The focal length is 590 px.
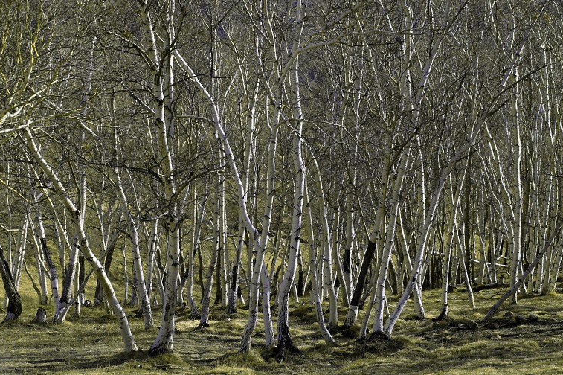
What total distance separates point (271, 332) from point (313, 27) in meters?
5.67

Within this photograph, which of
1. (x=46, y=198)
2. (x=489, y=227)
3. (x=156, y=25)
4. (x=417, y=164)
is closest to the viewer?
(x=46, y=198)

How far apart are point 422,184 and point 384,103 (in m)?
1.88

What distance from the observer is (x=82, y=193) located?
569 inches

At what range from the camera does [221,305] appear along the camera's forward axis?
65.7 feet

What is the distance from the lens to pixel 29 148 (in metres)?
8.99

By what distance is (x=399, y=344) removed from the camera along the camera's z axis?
11.3 meters

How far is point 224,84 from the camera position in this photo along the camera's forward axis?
60.2ft

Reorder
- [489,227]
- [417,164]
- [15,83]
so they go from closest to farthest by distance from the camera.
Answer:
[15,83]
[417,164]
[489,227]

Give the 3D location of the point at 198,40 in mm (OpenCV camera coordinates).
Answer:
(-1890, -3332, 13383)

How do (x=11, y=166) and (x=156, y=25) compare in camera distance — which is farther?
(x=11, y=166)

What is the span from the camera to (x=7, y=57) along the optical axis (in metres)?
8.24

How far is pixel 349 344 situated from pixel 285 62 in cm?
547

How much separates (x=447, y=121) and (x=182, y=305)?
9790 mm

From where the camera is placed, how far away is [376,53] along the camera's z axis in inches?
549

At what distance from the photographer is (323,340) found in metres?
12.4

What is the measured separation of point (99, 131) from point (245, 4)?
4.87m

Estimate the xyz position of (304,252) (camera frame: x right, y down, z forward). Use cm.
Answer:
(162, 458, 4159)

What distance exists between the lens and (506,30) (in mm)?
15619

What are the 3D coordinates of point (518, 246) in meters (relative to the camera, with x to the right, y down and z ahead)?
(5.82, 1.45, 14.57)

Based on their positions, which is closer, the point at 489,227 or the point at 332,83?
the point at 332,83

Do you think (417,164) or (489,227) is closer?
(417,164)

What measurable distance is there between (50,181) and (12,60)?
6.12 ft
